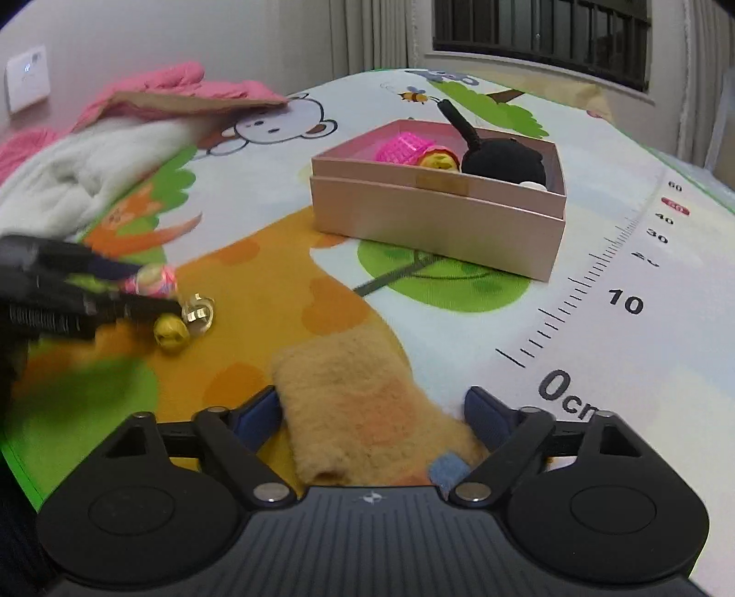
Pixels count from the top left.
I'm trying to figure out if the point at [172, 318] or the point at [436, 229] is closer to the camera. Which?
Answer: The point at [172, 318].
What's the depth of the point at [199, 91] in this frame (mm)?
Answer: Around 505 millimeters.
How far off is the point at [529, 558] from whoever took this picture (mm)?
Answer: Around 38 millimeters.
From where this photo was taken, how far away is the point at [568, 74] (mm)?
Answer: Around 1399 millimeters.
am i right that the point at [537, 277] is further from camera than the point at [306, 197]
Reply YES or NO.
Answer: NO.
